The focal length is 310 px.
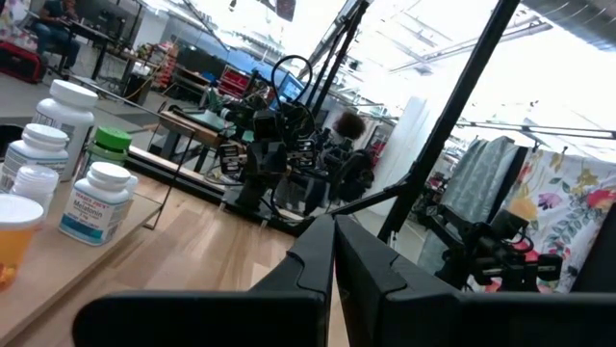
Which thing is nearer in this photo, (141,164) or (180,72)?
(141,164)

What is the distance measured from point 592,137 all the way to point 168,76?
5.575 meters

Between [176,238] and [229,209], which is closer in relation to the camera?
[176,238]

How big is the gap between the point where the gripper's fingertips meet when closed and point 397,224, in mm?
725

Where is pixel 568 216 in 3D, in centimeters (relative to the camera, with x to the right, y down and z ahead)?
(174.8, 27.3, 208.1)

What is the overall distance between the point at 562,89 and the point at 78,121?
444.6cm

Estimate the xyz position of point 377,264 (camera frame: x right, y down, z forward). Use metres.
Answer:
(0.015, 0.020, 0.069)

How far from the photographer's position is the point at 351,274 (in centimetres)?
7.9

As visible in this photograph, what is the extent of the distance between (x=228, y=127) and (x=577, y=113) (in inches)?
156.31

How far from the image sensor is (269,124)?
0.624 m

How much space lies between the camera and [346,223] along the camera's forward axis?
96 millimetres

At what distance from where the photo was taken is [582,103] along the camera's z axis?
343.1 cm

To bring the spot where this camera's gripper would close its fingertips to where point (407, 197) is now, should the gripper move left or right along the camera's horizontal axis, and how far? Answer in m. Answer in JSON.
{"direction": "right", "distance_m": 0.235}

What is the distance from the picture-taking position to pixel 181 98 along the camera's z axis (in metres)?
4.974

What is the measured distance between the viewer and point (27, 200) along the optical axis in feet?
0.827

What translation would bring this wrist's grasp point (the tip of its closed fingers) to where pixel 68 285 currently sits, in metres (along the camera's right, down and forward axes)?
(-0.231, 0.082, 0.173)

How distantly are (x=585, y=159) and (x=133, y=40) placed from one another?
561.4cm

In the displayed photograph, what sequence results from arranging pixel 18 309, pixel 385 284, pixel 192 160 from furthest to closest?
1. pixel 192 160
2. pixel 18 309
3. pixel 385 284

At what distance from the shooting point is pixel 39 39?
13.693 ft

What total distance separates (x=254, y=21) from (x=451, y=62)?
118.84 inches

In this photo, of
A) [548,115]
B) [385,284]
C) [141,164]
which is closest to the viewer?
[385,284]

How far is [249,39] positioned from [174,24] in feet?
3.828

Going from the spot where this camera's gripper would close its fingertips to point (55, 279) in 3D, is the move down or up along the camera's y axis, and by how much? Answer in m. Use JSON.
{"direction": "down", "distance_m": 0.073}

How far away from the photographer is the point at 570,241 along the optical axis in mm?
2017

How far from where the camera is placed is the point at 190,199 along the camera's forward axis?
0.704 meters

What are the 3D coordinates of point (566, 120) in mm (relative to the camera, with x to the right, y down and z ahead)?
(2991, -651, 3587)

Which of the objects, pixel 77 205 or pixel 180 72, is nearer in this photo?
pixel 77 205
